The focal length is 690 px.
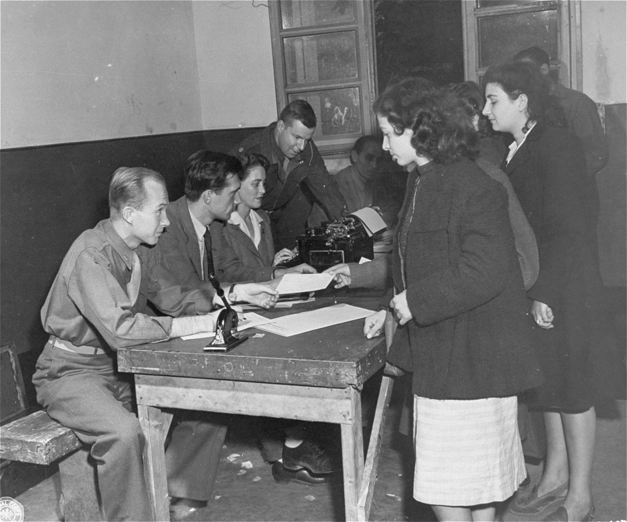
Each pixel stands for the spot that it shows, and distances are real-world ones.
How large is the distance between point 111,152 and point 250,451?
2.09m

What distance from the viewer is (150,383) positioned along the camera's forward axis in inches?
93.7

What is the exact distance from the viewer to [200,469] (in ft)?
9.86

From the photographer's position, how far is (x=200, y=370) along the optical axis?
2.26 meters

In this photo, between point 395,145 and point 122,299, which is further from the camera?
point 122,299

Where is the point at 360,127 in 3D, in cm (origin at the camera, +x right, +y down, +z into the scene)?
(40, -112, 580)

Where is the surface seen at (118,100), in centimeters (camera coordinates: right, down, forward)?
(-129, -106, 456)

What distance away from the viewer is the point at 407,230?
2.04 meters

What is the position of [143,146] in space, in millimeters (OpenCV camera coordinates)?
(-1191, -802, 4812)

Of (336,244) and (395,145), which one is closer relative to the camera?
(395,145)

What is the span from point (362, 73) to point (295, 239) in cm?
170

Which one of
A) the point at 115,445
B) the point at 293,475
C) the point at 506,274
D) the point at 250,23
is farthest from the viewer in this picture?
the point at 250,23

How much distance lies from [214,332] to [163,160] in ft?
9.39

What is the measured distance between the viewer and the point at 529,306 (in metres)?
2.53

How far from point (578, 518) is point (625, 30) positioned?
12.3 ft

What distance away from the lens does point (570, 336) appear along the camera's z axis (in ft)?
8.48

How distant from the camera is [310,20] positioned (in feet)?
19.0

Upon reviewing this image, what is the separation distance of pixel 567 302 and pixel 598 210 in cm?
50

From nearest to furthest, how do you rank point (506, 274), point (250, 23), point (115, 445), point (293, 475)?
point (506, 274)
point (115, 445)
point (293, 475)
point (250, 23)

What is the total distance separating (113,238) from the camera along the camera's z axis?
8.55 feet

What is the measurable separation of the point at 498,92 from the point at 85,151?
2545 millimetres

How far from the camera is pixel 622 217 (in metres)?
5.11
